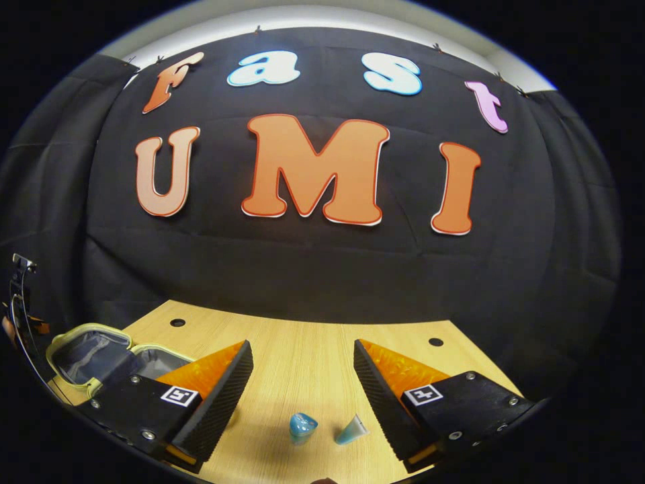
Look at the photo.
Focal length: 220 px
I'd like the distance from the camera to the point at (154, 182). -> Estimated at 49 cm.
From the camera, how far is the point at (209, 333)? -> Around 52 cm.
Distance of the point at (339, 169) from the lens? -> 49 cm.
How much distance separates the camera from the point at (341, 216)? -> Somewhere near 53 cm.
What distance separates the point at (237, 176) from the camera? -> Somewhere near 50 cm.
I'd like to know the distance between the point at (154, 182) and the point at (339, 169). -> I get 56 cm.
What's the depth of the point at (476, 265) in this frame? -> Depth: 58 cm.
